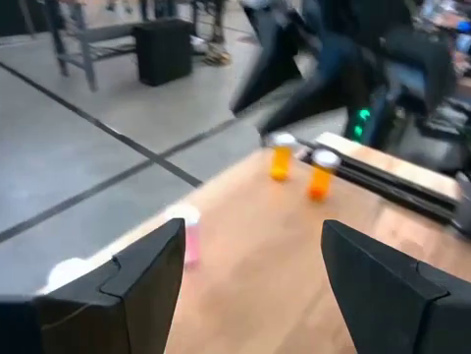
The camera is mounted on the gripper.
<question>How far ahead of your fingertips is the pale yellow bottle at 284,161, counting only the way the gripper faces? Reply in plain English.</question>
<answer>That'd be 31.9 centimetres.</answer>
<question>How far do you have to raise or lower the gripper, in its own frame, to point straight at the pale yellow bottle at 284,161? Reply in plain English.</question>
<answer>Move the gripper 7.0 centimetres down.</answer>
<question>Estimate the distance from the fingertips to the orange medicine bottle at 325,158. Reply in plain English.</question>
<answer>Something like 30.0 centimetres.</answer>
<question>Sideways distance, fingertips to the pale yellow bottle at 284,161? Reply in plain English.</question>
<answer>That's 6.1 centimetres to the right.</answer>
